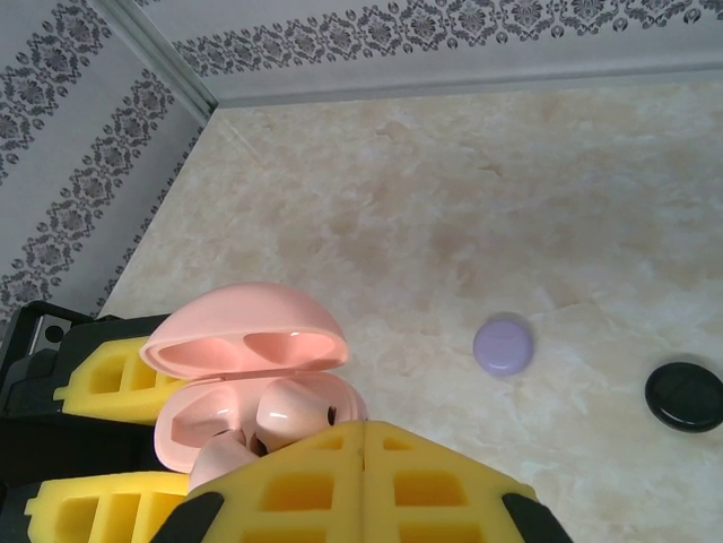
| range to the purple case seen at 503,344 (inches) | 15 |
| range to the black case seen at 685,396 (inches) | 12 |
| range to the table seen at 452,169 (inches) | 20 |
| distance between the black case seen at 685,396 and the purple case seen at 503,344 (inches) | 5 |
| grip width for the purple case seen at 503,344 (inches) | 2 |
